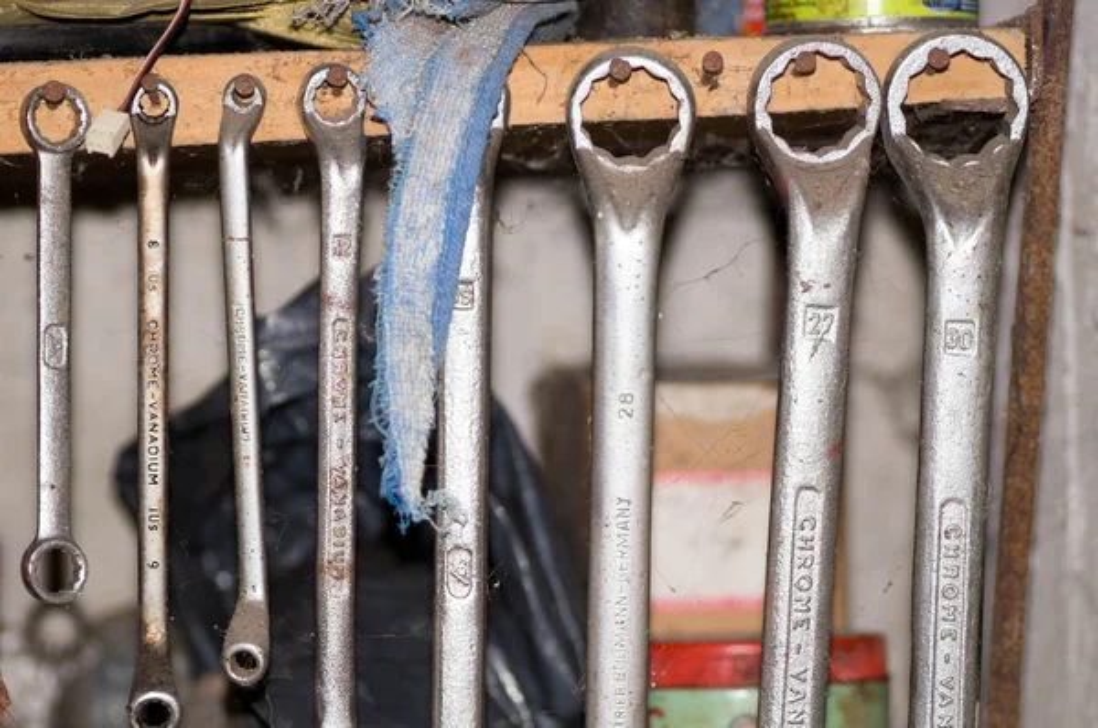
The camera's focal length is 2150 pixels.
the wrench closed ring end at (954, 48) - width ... 1.7 inches
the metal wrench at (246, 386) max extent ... 7.7 inches
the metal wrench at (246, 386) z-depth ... 27.6 inches
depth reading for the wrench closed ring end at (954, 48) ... 26.2 inches
